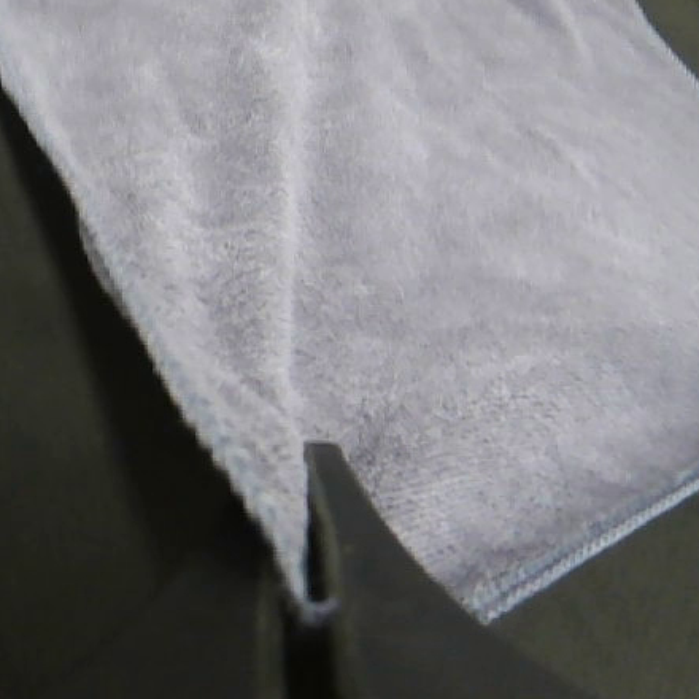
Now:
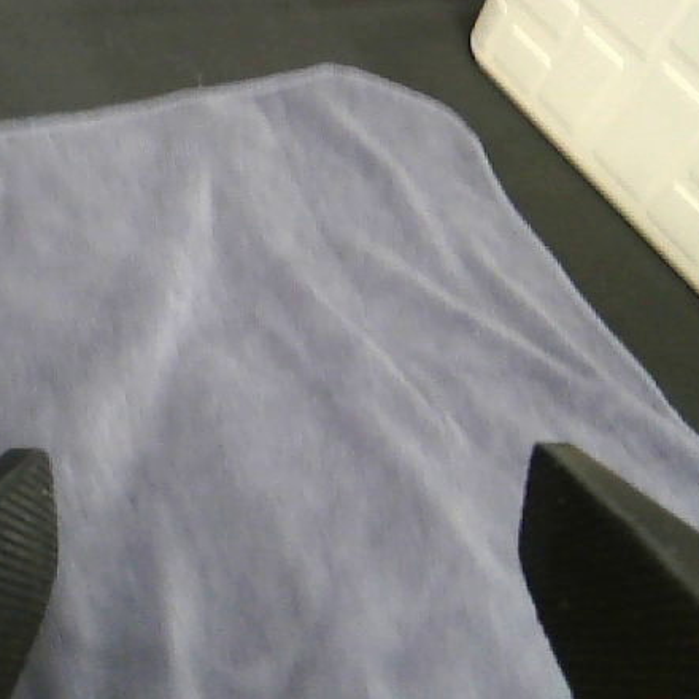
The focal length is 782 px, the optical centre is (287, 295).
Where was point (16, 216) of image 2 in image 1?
out of view
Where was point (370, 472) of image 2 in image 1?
[486, 225]
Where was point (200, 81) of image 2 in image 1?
out of view
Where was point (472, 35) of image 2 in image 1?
out of view
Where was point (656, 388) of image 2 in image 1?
out of view
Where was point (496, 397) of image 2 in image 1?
[626, 188]
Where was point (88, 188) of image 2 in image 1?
out of view
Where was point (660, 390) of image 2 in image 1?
out of view
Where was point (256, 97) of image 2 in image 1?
out of view
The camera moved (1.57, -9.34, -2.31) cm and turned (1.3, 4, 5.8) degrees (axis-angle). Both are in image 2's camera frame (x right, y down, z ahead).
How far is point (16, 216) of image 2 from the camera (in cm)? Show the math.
In image 1: out of view, so can't triangulate
Estimated depth ≈ 32.4 cm
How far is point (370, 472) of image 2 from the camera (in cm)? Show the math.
In image 1: (486, 225)
Lens distortion: small
Corrected for the turn = (486, 225) rotated by (-1.3, -4, -5.8) degrees = (422, 227)
Parallax in y = 227 - 472 = -245 px
Pixels from centre = 227 - 295 = -68 px
Depth = (focal length * move down - pixels from centre * move ahead) / parallax = (782 * (-9.34) - (-68) * (-2.31)) / (-245) = (-7303.88 - 157.08) / (-245) = -7460.96 / (-245) = 30.5 cm
